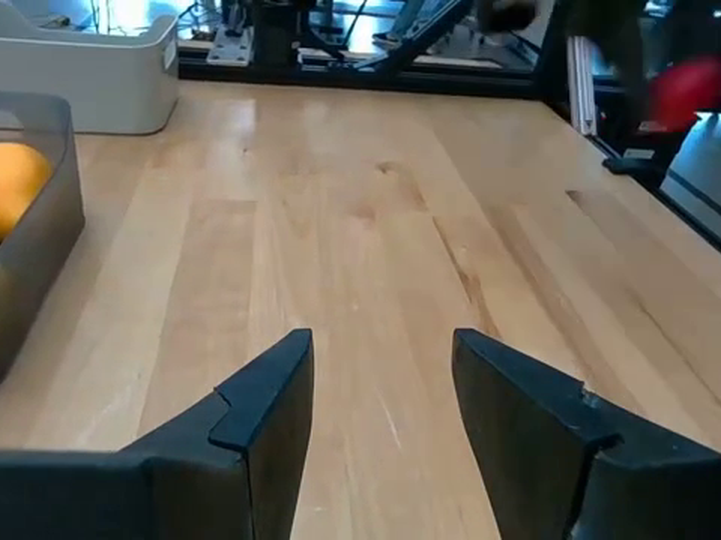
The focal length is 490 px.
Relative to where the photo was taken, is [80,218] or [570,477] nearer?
[570,477]

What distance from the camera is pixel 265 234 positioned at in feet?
1.151

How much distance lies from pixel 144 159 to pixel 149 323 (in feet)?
0.679

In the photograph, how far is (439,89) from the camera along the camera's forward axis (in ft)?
2.100

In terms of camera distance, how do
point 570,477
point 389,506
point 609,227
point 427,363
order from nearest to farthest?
point 570,477
point 389,506
point 427,363
point 609,227

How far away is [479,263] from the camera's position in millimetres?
353

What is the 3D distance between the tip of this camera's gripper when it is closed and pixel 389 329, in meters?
0.181

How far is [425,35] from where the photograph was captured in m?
0.602

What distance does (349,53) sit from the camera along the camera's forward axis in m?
0.630

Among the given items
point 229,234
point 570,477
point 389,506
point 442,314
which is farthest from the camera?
point 229,234

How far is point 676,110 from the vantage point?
0.958ft

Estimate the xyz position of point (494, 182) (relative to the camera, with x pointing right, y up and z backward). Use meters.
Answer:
(0.124, 0.082, -0.459)

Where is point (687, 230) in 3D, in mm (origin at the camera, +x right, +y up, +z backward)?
(282, 34, -430)

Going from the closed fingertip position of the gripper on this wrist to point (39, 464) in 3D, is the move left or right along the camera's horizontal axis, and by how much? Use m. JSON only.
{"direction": "left", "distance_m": 0.029}

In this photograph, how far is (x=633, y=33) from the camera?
0.938ft

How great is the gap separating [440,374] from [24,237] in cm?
22.8

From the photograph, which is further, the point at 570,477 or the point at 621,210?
the point at 621,210

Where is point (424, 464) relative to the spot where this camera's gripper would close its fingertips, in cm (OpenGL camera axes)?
(2.4, -6.9, -11.3)

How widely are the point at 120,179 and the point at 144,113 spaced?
0.089 m

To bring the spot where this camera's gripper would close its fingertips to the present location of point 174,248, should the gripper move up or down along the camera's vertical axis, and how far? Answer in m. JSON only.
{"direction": "up", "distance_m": 0.035}

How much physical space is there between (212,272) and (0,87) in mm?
283

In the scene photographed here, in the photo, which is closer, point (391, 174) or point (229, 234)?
point (229, 234)

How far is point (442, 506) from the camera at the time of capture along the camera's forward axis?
0.685 feet

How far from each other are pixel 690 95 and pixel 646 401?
0.177 m

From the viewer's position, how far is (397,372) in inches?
10.40

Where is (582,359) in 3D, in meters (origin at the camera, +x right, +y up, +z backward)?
(0.130, -0.052, -0.289)

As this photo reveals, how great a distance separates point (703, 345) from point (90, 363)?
361mm
